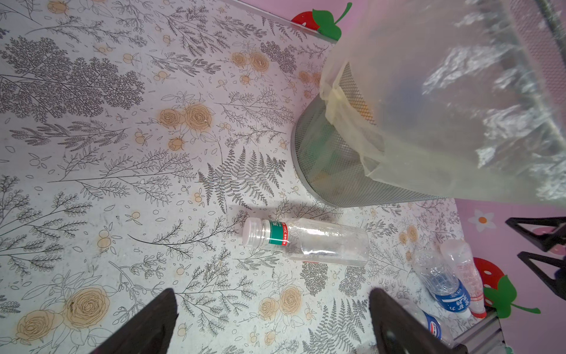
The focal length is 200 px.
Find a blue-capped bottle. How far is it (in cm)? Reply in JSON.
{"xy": [447, 289], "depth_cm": 41.0}
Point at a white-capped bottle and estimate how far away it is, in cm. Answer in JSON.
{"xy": [309, 240], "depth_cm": 28.0}
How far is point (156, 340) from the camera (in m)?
0.08
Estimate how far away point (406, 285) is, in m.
0.43
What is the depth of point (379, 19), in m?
0.15
